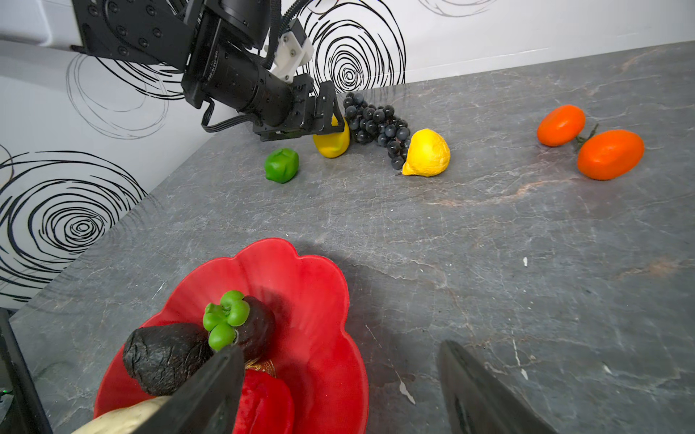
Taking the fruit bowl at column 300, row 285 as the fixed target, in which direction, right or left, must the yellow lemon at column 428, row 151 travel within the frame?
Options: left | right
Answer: left
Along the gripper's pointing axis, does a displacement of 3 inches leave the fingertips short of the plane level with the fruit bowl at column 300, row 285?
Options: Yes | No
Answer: Yes
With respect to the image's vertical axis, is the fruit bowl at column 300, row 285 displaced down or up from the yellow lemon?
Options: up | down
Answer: down
